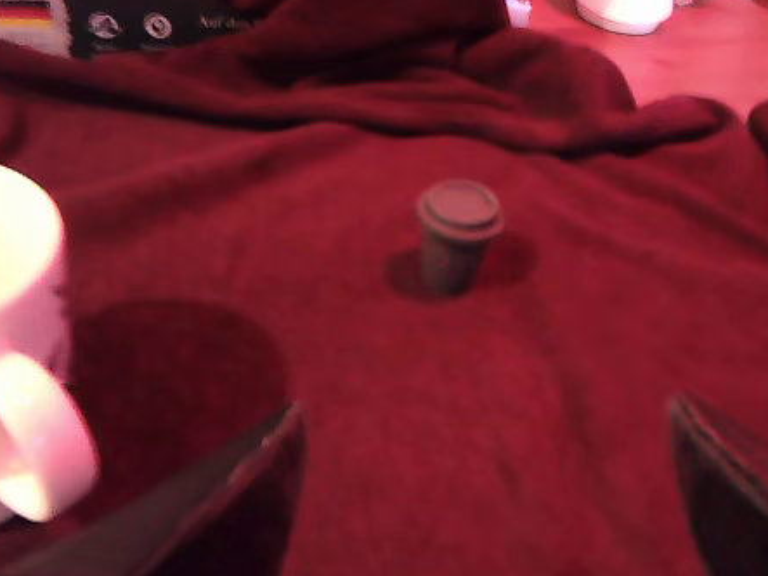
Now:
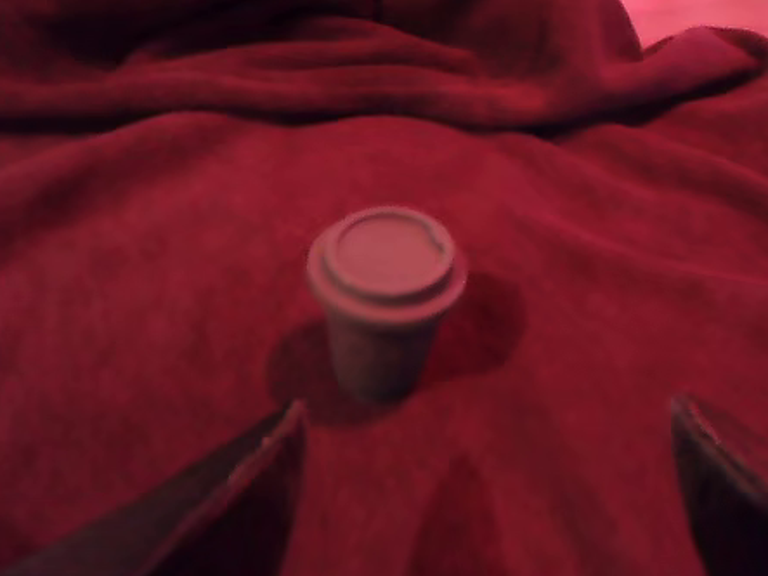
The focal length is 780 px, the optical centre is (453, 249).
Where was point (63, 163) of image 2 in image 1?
[260, 147]
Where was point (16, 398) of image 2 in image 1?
[248, 268]
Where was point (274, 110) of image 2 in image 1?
[386, 126]
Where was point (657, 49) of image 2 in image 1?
[647, 107]
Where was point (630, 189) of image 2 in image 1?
[616, 196]
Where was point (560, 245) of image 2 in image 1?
[565, 223]
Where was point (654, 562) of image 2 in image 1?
[595, 382]
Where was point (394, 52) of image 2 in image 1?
[466, 95]
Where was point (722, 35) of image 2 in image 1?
[695, 101]
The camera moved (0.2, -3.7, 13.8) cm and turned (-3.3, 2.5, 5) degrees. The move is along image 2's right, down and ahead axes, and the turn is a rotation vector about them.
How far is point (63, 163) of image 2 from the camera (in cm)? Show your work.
In image 1: (260, 147)
Lens distortion: small
With the camera's turn undone = (260, 147) rotated by (3.3, -2.5, -5) degrees = (211, 119)
Disparity in x = 211 − 63 = 148 px
Pixels from centre = 211 − 453 = -242 px
Depth = (focal length × move right − pixels from centre × move ahead) ÷ disparity = (780 × 0.2 − (-242) × 13.8) ÷ 148 = (156 − (-3339.6)) ÷ 148 = 3495.6 ÷ 148 = 23.6 cm
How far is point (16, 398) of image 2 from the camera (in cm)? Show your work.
In image 1: (248, 268)
Lens distortion: small
With the camera's turn undone = (248, 268) rotated by (3.3, -2.5, -5) degrees = (212, 243)
Disparity in x = 212 − 16 = 196 px
Pixels from centre = 212 − 453 = -241 px
Depth = (focal length × move right − pixels from centre × move ahead) ÷ disparity = (780 × 0.2 − (-241) × 13.8) ÷ 196 = (156 − (-3325.8)) ÷ 196 = 3481.8 ÷ 196 = 17.8 cm
